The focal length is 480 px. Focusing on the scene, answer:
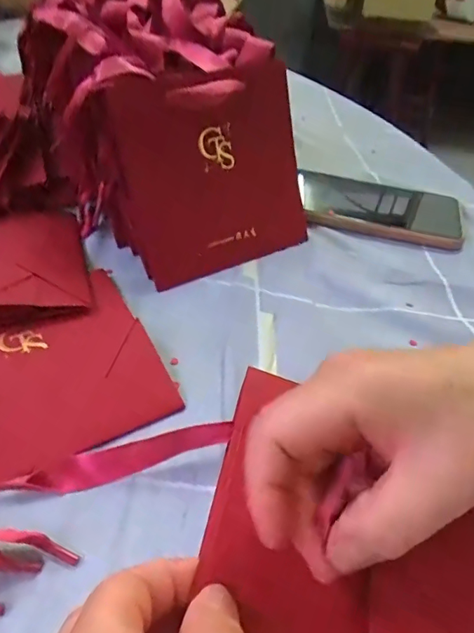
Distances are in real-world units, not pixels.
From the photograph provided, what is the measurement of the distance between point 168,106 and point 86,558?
278 millimetres

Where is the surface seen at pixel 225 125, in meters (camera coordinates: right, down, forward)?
(-0.008, -0.138, 0.352)

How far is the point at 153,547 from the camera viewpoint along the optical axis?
228 mm

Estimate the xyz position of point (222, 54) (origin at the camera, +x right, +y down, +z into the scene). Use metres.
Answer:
(-0.011, -0.195, 0.362)

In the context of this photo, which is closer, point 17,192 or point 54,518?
point 54,518

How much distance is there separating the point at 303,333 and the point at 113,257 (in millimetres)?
160

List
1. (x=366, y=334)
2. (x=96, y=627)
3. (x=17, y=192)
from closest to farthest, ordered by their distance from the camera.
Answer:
(x=96, y=627) → (x=366, y=334) → (x=17, y=192)

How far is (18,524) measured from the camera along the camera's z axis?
0.235 meters

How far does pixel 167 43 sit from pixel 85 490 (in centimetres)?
30.8

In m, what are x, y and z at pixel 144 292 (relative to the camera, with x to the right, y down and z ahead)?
(-0.068, -0.017, 0.356)

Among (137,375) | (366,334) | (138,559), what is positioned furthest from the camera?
(366,334)

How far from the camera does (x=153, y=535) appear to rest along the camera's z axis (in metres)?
0.232

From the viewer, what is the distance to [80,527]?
23.4 centimetres

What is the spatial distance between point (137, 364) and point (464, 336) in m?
0.225

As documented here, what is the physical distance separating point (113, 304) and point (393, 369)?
21.6cm

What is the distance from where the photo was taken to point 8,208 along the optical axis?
0.390 metres

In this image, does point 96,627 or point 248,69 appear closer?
point 96,627

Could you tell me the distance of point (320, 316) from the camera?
0.356m

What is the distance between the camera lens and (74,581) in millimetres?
217

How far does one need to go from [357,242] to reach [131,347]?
0.719ft

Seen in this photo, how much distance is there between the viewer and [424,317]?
35.0 cm

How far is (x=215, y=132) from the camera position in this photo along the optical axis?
35.2 centimetres

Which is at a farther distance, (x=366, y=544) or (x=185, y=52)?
(x=185, y=52)
